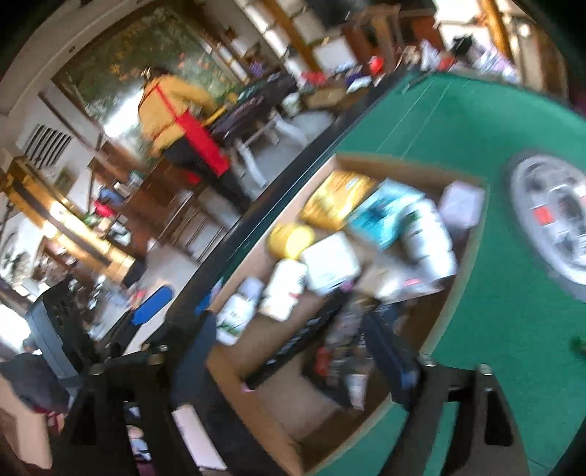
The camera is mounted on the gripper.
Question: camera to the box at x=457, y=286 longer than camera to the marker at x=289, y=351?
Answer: No

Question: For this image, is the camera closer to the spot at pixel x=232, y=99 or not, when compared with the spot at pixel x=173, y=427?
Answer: No

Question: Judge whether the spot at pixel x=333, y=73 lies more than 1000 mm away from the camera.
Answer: Yes

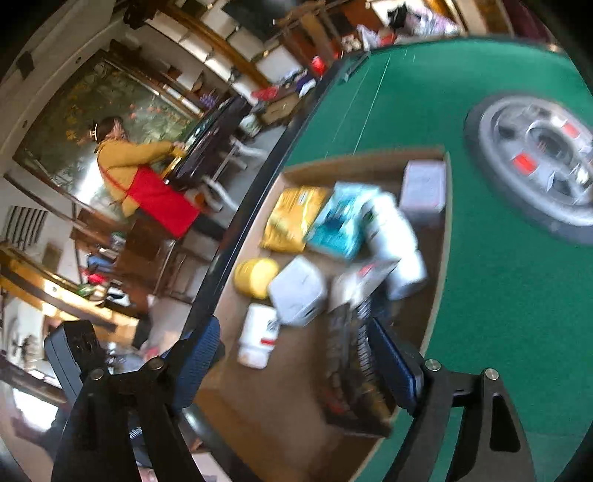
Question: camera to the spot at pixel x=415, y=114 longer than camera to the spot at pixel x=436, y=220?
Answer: Yes

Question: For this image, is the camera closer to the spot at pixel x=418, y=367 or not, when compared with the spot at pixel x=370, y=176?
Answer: Yes

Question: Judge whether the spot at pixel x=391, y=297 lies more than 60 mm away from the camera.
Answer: Yes

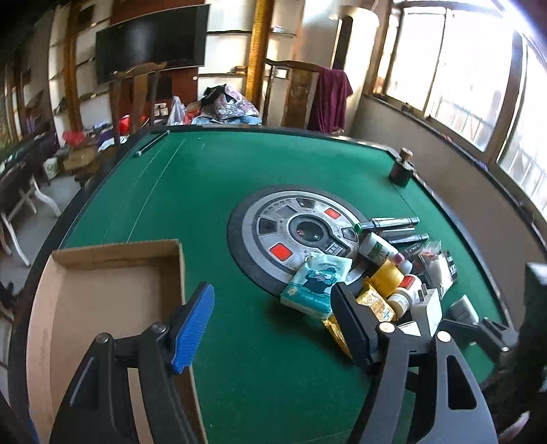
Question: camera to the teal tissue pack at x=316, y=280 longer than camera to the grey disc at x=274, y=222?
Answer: No

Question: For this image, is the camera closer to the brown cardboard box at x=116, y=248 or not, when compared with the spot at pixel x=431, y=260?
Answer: Yes

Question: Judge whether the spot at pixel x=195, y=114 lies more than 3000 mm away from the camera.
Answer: No

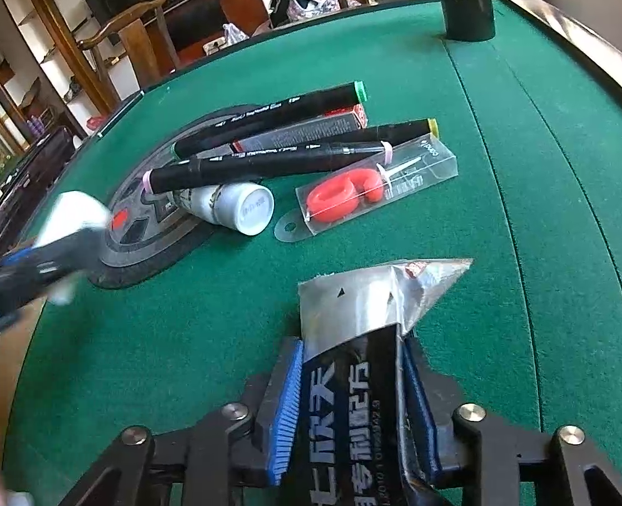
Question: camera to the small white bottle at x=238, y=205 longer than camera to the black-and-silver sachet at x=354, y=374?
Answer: Yes

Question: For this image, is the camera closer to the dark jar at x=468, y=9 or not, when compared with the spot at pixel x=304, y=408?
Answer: No

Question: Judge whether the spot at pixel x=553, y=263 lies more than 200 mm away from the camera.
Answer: No

